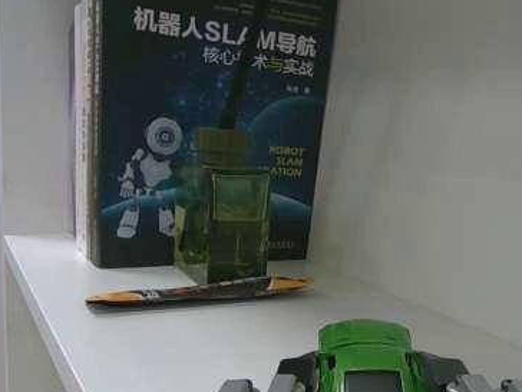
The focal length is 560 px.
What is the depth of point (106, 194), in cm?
43.7
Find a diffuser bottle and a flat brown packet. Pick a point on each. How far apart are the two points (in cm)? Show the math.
Diffuser bottle: at (221, 214), depth ≈ 39.7 cm
Flat brown packet: at (198, 292), depth ≈ 37.3 cm
Offset in the image plane ≈ 5.4 cm
Depth offset = 39.7 − 37.3 = 2.4 cm
Distance = √(offset in the image plane² + depth offset²) = √(5.4² + 2.4²) = 5.9 cm
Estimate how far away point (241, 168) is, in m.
0.400
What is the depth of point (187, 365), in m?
0.280
